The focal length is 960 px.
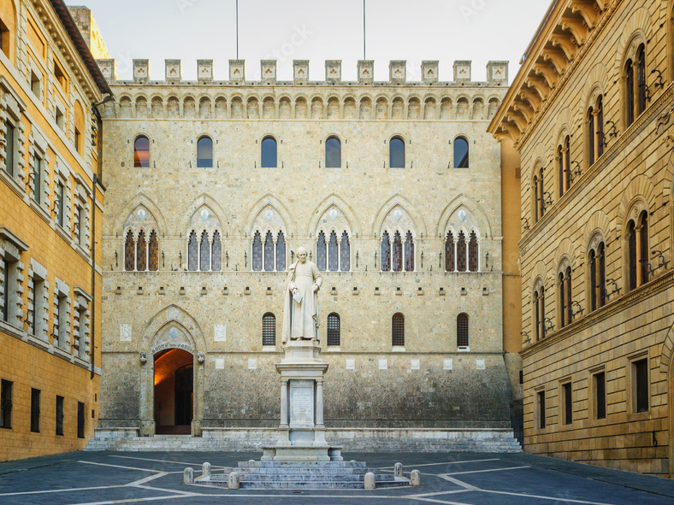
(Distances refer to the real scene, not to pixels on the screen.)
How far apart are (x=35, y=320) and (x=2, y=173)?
20.0 ft

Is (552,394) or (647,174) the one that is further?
(552,394)

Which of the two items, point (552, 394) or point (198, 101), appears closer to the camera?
point (552, 394)

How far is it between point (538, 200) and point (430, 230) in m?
8.75

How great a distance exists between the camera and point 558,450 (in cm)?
2924

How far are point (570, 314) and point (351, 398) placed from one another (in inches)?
518

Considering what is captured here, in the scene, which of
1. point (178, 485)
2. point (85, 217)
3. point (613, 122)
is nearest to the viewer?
point (178, 485)

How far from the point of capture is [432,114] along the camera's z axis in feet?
138

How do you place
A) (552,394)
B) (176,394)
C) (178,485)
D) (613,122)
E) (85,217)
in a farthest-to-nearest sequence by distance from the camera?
1. (176,394)
2. (85,217)
3. (552,394)
4. (613,122)
5. (178,485)

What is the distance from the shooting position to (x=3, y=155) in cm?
2689

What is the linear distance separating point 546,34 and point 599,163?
16.9ft

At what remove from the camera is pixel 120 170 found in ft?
135

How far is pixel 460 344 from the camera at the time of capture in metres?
40.7

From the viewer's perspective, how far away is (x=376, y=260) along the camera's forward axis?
40.9 m

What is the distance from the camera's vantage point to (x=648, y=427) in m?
21.4

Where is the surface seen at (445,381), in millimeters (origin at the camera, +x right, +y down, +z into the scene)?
(4496, 5370, 40013)

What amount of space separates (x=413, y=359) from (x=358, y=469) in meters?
20.7

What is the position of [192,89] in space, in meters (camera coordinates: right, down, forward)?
(-6.29, -7.09, 41.39)

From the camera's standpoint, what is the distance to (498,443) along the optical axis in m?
37.5

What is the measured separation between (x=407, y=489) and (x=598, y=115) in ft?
40.5

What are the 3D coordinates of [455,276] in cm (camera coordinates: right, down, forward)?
(503, 102, 4090)

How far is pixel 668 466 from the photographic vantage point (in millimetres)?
20329

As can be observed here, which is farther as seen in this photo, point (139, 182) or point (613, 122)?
point (139, 182)
